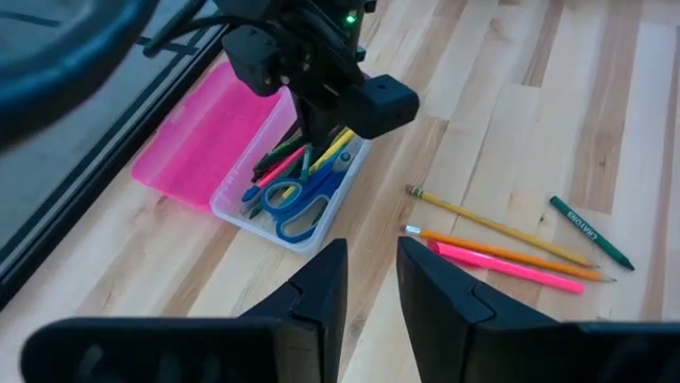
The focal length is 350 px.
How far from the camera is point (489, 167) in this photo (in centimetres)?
38.0

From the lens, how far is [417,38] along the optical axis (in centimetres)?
50.9

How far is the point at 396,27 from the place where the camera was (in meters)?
0.530

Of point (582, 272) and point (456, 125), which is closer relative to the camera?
point (582, 272)

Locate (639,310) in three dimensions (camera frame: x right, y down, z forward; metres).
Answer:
(0.249, 0.097, 0.287)

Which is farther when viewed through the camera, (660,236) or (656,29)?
(656,29)

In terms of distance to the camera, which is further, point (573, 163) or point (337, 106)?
point (573, 163)

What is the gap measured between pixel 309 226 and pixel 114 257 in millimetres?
248

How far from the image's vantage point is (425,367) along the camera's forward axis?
0.257ft

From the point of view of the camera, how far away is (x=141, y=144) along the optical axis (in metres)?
0.508

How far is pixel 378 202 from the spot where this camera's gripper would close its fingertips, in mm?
276

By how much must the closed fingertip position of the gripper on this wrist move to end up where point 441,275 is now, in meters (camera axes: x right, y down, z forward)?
(0.012, -0.001, -0.032)

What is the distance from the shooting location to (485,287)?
71mm

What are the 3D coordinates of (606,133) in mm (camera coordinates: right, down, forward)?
(289, -68, 373)

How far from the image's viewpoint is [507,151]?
15.17 inches

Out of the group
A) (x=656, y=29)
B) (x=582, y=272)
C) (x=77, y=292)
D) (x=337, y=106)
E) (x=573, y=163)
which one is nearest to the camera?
(x=337, y=106)

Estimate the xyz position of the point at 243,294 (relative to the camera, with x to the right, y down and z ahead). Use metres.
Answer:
(-0.104, 0.104, 0.360)

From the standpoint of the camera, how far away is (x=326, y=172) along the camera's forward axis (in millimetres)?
390

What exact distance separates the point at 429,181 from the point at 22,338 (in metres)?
0.488

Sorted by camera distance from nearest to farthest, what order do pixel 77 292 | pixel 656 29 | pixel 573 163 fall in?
pixel 573 163
pixel 77 292
pixel 656 29

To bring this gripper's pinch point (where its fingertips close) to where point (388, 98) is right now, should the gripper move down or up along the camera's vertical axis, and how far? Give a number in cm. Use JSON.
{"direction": "up", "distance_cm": 9.1}

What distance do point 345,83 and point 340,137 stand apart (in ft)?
0.509

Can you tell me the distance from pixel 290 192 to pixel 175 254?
15.5 cm

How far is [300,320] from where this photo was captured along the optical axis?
0.059m

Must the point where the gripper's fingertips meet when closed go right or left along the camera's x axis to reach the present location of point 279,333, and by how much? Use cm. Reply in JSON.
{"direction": "left", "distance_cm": 1.7}

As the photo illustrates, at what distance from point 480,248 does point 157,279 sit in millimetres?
351

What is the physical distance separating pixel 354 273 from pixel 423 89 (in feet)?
0.858
